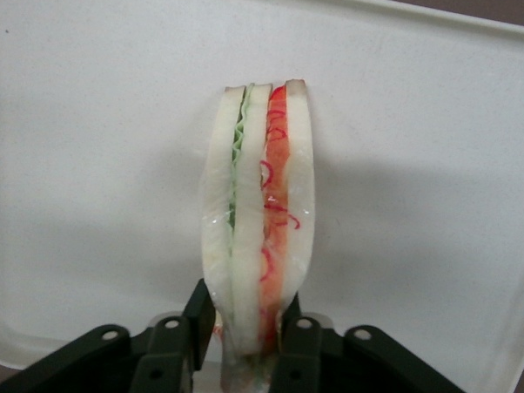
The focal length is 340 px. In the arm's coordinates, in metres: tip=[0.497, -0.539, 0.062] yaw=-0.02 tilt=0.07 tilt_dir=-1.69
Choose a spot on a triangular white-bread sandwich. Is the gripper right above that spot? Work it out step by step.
Triangular white-bread sandwich: at (258, 174)
Spot straight below the gripper: (248, 296)
Gap right in the picture ≈ 0.006 m
Gap up in the picture ≈ 0.061 m
Picture right, in the arm's axes = (cos(yaw), sin(yaw)) = (cos(-0.02), sin(-0.02)) = (1.000, -0.020)
Picture up, in the arm's axes = (-sin(yaw), cos(yaw)) = (0.020, 1.000)
Move = gap right × picture right + gap up × picture up = 0.006 × (1.000, -0.020) + 0.061 × (0.020, 1.000) = (0.007, 0.061) m
New position = tip + move = (0.497, -0.539) + (0.007, 0.061) = (0.504, -0.478) m
Length of the move = √(0.007² + 0.061²) = 0.061 m
Lined up (within 0.02 m)? 0.061 ≥ 0.02, so no
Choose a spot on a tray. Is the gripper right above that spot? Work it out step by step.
Tray: at (113, 66)
Spot straight below the gripper: (248, 296)
Gap right in the picture ≈ -0.079 m
Gap up in the picture ≈ 0.113 m
Picture right, in the arm's axes = (cos(yaw), sin(yaw)) = (cos(-0.02), sin(-0.02)) = (1.000, -0.020)
Picture up, in the arm's axes = (-sin(yaw), cos(yaw)) = (0.020, 1.000)
Move = gap right × picture right + gap up × picture up = -0.079 × (1.000, -0.020) + 0.113 × (0.020, 1.000) = (-0.077, 0.115) m
New position = tip + move = (0.497, -0.539) + (-0.077, 0.115) = (0.420, -0.424) m
Length of the move = √((-0.077)² + 0.115²) = 0.138 m
Lined up (within 0.02 m)? 0.138 ≥ 0.02, so no
